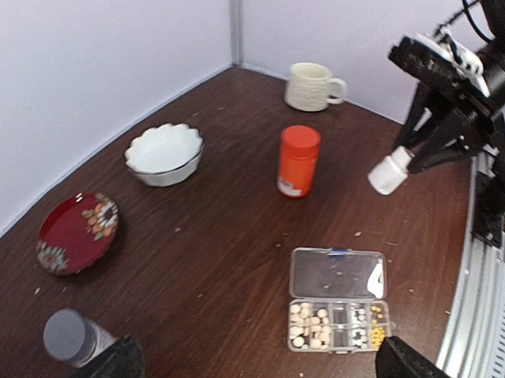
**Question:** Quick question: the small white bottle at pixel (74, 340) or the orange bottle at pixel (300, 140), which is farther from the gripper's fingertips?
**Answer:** orange bottle

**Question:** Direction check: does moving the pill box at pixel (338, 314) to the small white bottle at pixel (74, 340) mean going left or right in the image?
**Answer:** left

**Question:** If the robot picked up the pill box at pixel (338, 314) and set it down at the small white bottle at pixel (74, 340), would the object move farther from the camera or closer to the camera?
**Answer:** closer

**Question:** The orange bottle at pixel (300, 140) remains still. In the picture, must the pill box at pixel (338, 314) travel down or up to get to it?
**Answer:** up

